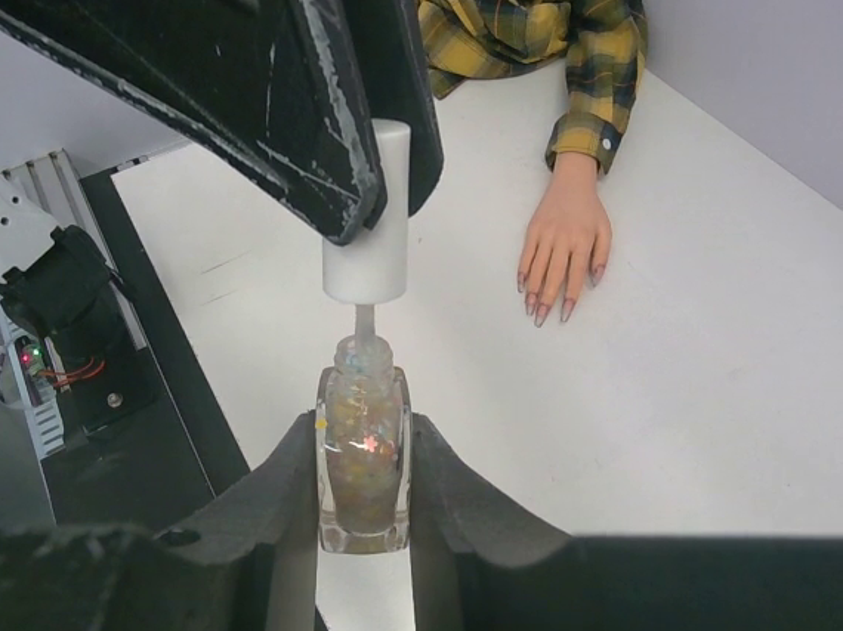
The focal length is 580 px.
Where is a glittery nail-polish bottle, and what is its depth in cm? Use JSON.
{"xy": [364, 418], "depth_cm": 11.9}
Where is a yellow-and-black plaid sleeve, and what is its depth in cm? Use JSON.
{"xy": [608, 25], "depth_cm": 73.3}
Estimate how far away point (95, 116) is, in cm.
73.0
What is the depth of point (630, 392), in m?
0.539
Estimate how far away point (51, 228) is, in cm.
45.3
